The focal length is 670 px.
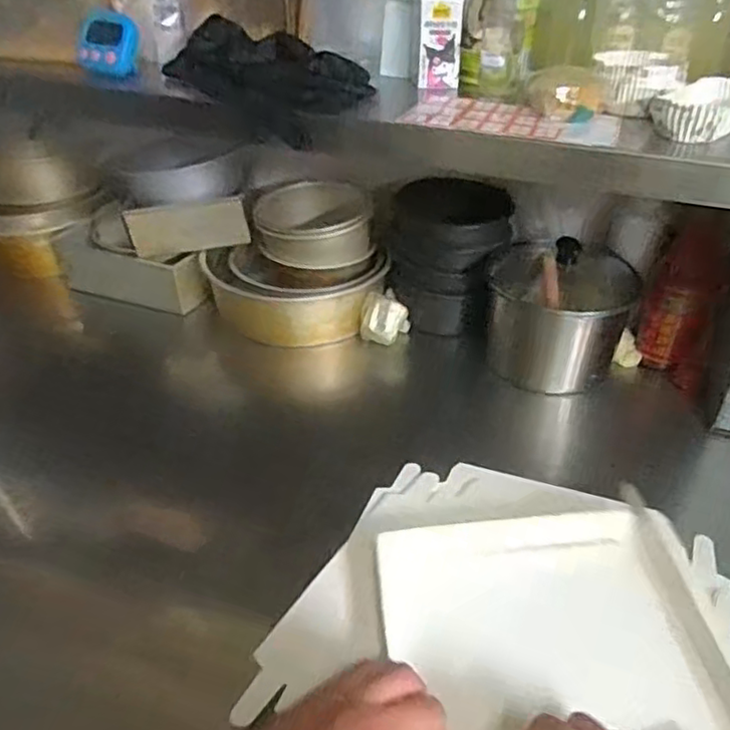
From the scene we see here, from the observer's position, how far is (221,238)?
1032 millimetres

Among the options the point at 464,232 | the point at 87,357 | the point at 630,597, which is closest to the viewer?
the point at 630,597

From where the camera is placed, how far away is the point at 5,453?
1.304 metres

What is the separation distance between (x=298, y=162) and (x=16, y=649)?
1.108 metres

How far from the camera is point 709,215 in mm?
776

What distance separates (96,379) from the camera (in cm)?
125.2

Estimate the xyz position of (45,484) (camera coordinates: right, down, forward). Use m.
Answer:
(-0.617, 0.237, 1.352)

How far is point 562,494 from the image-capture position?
66.3 centimetres

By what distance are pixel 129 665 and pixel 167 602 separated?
5.83 inches

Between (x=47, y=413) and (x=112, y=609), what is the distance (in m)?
0.474

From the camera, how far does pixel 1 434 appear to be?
1270 millimetres

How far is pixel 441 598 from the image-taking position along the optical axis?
542 mm

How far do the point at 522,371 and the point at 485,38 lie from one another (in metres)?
0.390

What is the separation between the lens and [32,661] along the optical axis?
1.382 meters

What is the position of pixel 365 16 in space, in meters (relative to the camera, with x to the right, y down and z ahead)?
(0.003, -0.368, 0.744)

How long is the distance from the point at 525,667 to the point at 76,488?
110.4 centimetres

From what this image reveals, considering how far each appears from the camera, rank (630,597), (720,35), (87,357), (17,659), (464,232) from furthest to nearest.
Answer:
1. (17,659)
2. (87,357)
3. (464,232)
4. (720,35)
5. (630,597)

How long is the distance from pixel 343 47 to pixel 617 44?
29.5 cm

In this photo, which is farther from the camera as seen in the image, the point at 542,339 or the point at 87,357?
the point at 87,357

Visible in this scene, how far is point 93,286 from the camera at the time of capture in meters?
1.072

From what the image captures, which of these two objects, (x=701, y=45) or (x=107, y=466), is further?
(x=107, y=466)

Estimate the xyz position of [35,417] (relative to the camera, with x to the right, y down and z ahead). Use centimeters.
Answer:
(-59.3, 9.9, 127.1)

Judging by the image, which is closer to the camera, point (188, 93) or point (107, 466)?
point (188, 93)
